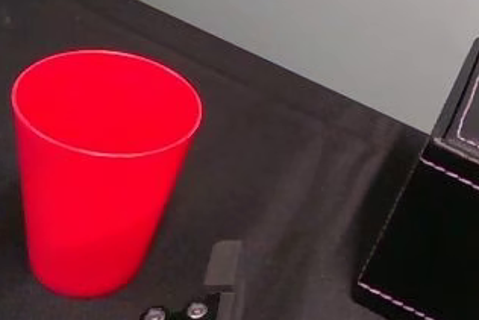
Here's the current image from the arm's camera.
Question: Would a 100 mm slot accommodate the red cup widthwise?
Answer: yes

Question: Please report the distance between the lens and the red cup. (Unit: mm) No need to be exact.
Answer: 251 mm

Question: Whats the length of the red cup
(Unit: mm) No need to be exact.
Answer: 92 mm

